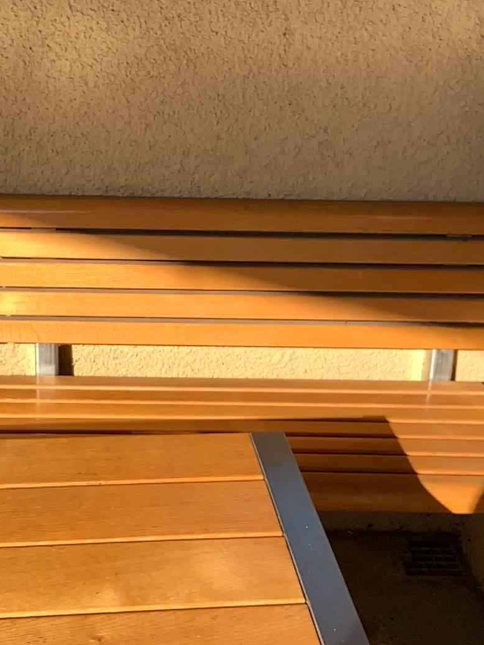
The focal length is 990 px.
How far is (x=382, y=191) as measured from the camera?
205 centimetres

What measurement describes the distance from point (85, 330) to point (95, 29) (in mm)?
604

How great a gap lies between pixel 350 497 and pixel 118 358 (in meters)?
0.59

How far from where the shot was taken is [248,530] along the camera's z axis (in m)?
1.20

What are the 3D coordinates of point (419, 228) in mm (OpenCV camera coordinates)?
(358, -190, 2027)

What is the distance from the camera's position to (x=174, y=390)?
2034 millimetres

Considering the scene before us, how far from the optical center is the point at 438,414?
2051 millimetres

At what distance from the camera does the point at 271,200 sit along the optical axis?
6.61 ft

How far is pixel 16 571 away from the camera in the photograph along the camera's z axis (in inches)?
43.1

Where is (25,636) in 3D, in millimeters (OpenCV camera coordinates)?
(-220, 320, 1012)

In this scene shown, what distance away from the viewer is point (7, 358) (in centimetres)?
205

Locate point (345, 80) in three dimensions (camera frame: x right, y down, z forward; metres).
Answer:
(0.20, -0.47, 1.93)

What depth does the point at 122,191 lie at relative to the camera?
6.53 ft

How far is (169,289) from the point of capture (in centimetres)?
201
